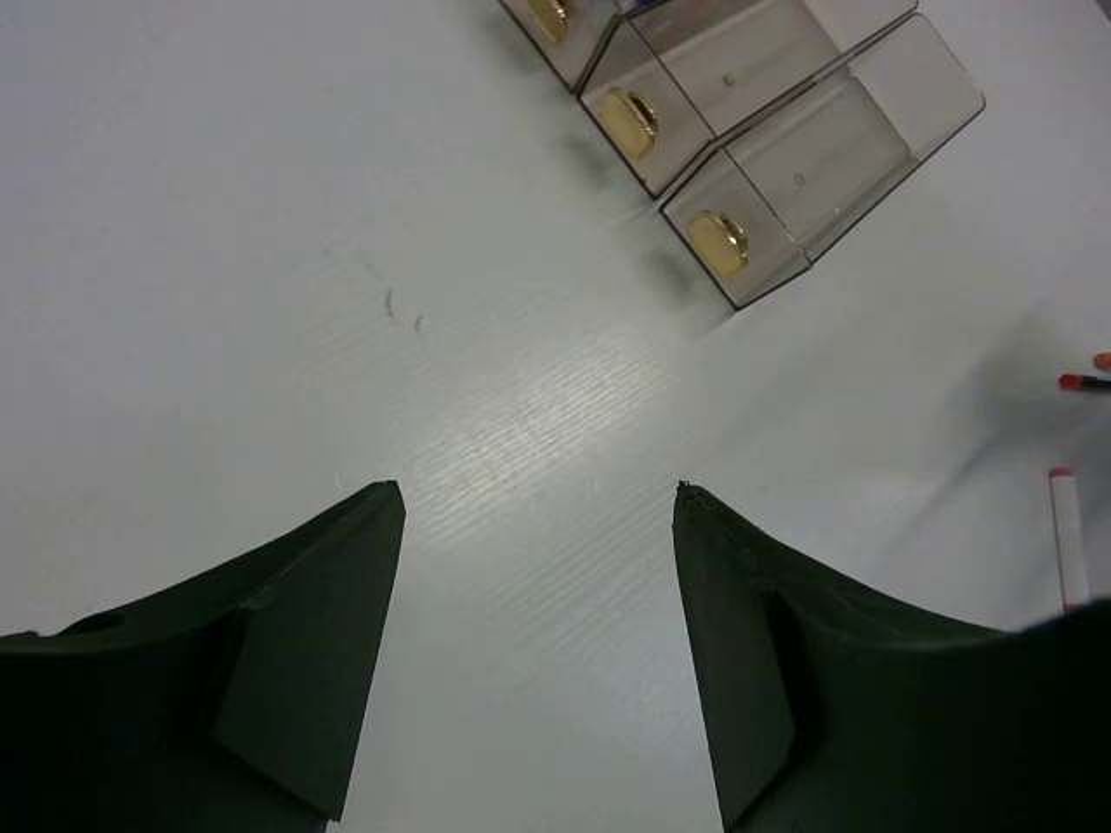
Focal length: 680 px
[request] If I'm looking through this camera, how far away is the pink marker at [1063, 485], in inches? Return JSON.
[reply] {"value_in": 18.5}
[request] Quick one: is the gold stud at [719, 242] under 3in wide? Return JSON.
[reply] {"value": true}
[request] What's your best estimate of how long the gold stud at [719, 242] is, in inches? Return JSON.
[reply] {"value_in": 1.5}
